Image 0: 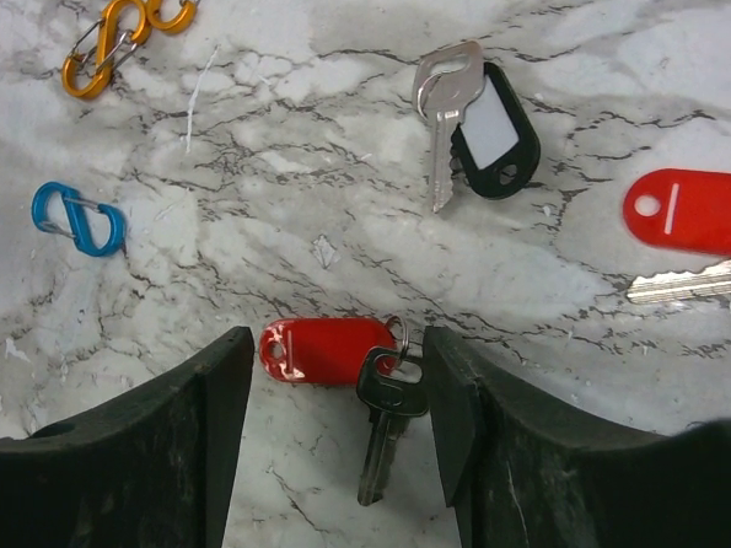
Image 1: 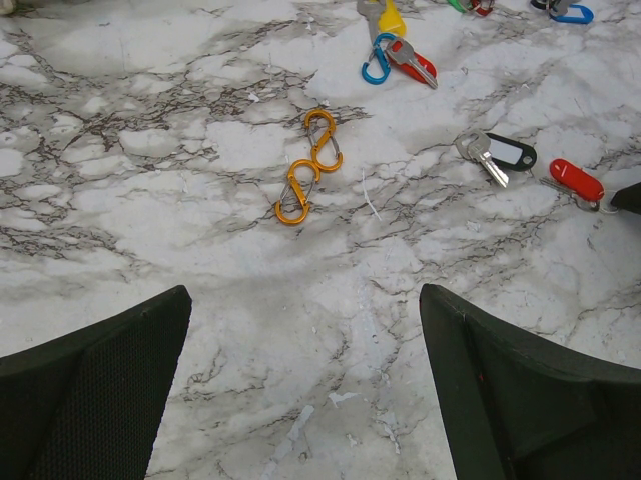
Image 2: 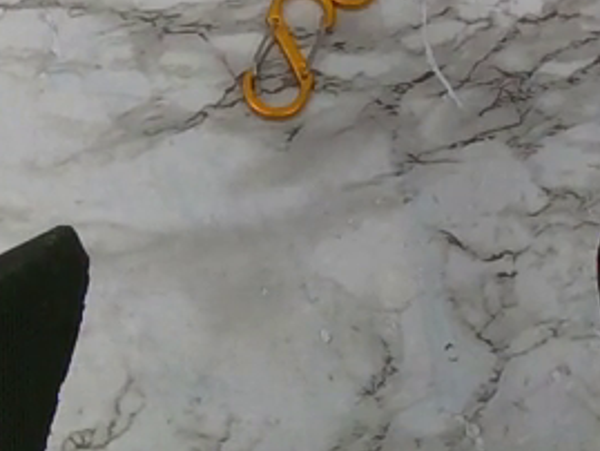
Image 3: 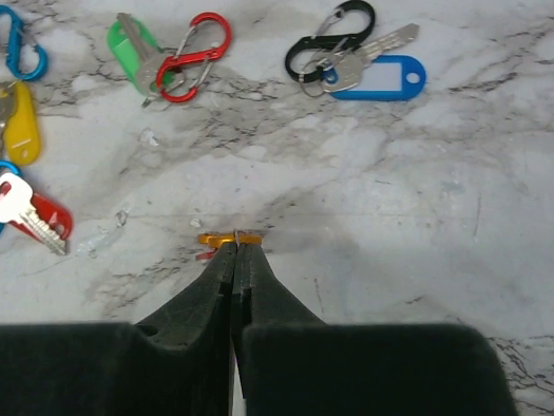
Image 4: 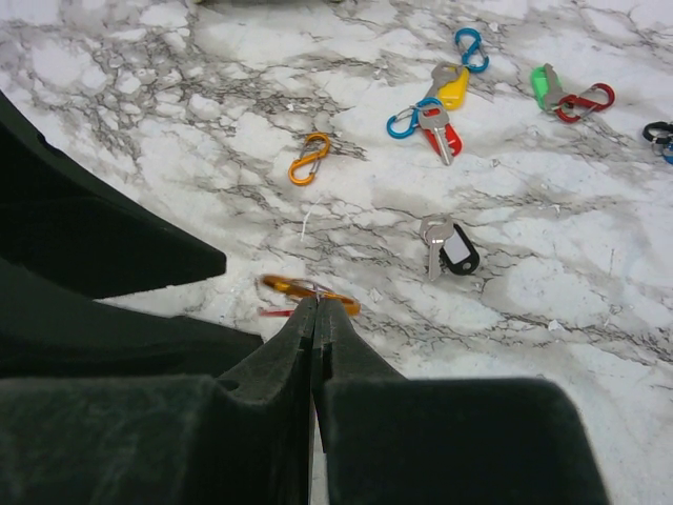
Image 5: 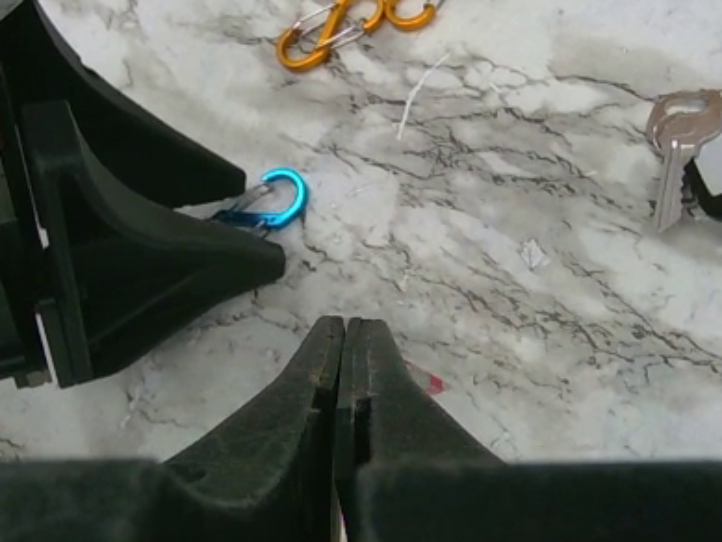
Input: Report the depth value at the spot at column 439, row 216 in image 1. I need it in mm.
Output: 292 mm
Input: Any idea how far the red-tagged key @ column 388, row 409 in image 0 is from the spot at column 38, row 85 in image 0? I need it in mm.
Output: 214 mm
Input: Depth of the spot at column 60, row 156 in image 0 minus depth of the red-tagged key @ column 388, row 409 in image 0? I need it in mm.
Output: 59 mm
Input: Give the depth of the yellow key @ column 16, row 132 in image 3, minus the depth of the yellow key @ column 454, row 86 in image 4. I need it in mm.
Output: -135 mm
